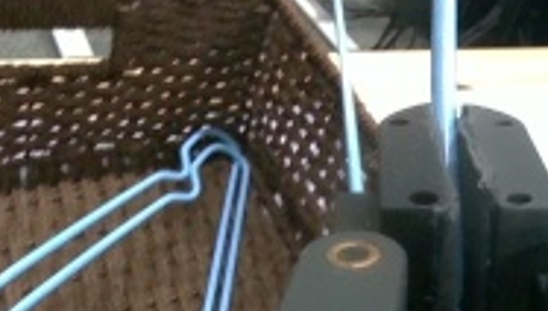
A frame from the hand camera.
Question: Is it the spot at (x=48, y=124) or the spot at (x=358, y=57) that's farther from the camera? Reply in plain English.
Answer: Of the spot at (x=48, y=124) and the spot at (x=358, y=57), the camera is farther from the spot at (x=358, y=57).

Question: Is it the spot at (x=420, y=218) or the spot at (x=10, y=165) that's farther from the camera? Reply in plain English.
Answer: Of the spot at (x=420, y=218) and the spot at (x=10, y=165), the camera is farther from the spot at (x=10, y=165).

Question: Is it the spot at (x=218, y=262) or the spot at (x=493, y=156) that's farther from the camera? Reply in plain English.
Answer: Of the spot at (x=218, y=262) and the spot at (x=493, y=156), the camera is farther from the spot at (x=218, y=262).

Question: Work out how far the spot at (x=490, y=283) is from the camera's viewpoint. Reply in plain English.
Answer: The estimated depth of the spot at (x=490, y=283) from the camera is 0.083 m.

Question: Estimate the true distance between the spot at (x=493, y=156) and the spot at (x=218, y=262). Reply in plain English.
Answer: The estimated distance from the spot at (x=218, y=262) to the spot at (x=493, y=156) is 0.281 m.

